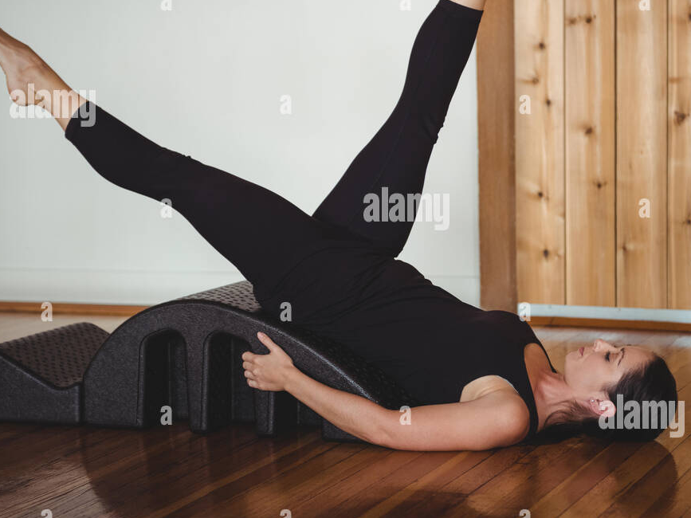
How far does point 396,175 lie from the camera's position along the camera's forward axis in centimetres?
265

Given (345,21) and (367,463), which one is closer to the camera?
(367,463)

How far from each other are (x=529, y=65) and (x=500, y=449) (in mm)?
1966

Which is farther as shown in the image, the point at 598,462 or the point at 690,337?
the point at 690,337

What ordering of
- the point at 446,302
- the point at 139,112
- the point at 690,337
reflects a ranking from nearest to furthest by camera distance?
the point at 446,302 → the point at 690,337 → the point at 139,112

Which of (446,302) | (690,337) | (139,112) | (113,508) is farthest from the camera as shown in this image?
(139,112)

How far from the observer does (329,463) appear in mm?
2415

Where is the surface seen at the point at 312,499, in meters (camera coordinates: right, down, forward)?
(-0.07, 0.50, 2.17)

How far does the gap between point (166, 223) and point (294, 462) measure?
2.29m

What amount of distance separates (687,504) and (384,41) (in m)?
2.56

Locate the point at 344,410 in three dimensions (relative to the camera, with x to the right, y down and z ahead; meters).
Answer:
(0.00, 0.35, 2.36)

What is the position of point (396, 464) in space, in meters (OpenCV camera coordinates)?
(0.12, 0.48, 2.39)

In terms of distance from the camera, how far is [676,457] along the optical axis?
2.36 meters

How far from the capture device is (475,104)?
405 centimetres

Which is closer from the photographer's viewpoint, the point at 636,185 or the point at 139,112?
the point at 636,185

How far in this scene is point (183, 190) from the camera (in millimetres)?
2538

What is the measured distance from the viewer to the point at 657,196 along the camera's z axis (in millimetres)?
3819

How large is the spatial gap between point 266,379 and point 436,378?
41 centimetres

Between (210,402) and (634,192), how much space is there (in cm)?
197

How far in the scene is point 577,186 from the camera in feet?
12.9

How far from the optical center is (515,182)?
4038mm

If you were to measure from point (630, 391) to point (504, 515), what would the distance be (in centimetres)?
48

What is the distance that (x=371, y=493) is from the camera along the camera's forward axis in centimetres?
219
